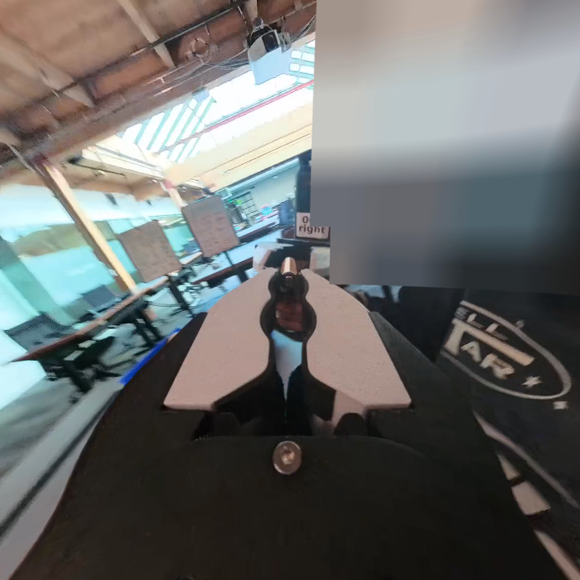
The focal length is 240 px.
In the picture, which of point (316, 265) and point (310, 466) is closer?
point (310, 466)

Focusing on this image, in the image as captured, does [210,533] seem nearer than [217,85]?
Yes

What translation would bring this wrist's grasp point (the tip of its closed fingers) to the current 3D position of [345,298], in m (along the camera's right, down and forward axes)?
(0.024, 0.013, -0.042)

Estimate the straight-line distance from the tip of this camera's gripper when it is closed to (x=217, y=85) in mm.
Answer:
4679

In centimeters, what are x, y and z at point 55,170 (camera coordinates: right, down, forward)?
(-370.9, -189.1, 384.2)

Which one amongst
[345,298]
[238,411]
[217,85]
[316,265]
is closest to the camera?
[238,411]

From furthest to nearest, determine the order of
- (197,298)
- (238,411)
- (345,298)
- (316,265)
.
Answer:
(197,298) → (316,265) → (345,298) → (238,411)

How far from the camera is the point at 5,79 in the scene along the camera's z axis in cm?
282.8

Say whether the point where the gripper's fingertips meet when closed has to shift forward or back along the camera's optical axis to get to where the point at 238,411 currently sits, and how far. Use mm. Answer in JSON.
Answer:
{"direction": "back", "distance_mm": 77}

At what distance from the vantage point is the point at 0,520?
0.435m

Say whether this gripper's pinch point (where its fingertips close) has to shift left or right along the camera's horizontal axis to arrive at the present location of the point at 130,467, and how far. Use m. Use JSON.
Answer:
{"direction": "left", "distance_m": 0.033}

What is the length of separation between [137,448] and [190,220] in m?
1.565

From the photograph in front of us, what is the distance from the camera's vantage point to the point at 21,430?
8.447ft

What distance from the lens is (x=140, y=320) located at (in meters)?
3.493

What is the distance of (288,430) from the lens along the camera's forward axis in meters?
0.332

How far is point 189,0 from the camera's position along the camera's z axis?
2.800 meters

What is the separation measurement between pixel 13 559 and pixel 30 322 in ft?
10.252

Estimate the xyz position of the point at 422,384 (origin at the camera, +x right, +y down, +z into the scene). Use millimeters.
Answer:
(37, 26, 68)

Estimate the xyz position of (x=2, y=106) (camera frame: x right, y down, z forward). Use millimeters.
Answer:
(-3766, -2401, 3189)

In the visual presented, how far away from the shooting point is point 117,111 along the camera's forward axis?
11.608 ft

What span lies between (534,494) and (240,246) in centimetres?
288.9

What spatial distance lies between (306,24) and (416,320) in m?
4.679

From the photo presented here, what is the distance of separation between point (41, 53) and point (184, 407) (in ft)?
15.320

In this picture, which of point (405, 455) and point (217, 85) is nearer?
point (405, 455)

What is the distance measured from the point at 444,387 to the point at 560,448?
0.186 m

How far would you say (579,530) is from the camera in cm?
14.9

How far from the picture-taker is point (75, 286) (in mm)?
4924
